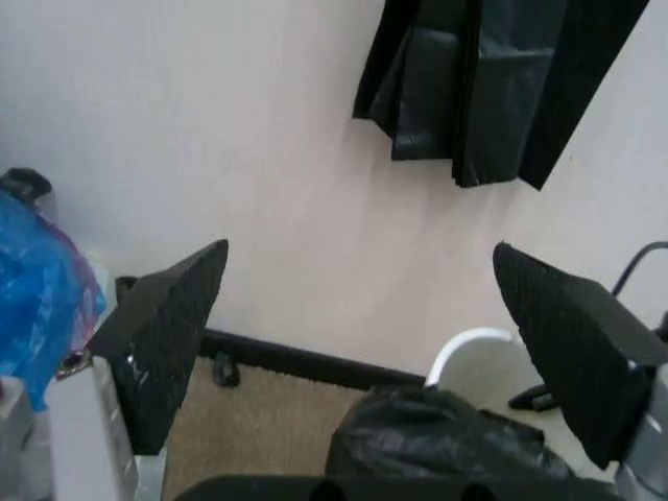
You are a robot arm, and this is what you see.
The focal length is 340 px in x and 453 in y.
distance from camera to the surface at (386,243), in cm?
The surface at (386,243) sits about 55.0 cm away.
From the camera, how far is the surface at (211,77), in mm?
419 mm from the camera.
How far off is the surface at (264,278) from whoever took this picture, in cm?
56.3 cm, roughly.
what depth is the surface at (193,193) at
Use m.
0.486 m from the camera.
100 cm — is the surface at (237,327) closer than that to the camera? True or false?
True
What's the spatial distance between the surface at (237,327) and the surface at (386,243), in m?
Just about 0.287 m.
